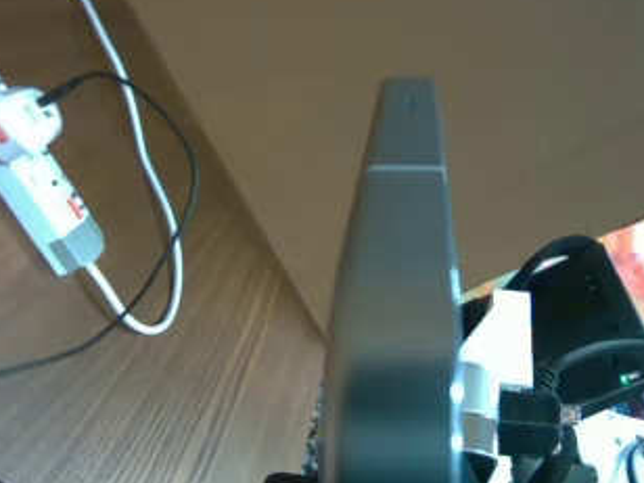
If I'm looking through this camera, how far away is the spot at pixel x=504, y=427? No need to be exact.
6 inches.
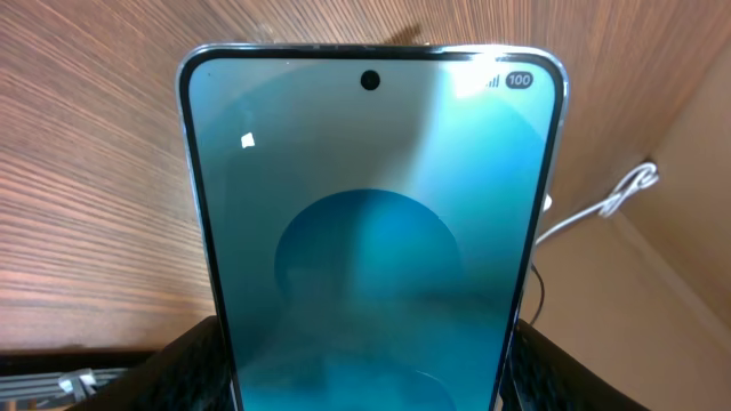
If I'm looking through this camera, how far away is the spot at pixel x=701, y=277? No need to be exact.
27 inches.
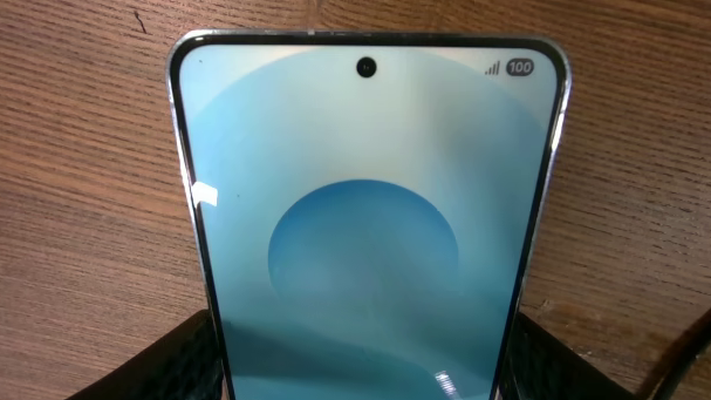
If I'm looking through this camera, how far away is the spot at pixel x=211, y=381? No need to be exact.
4 inches.
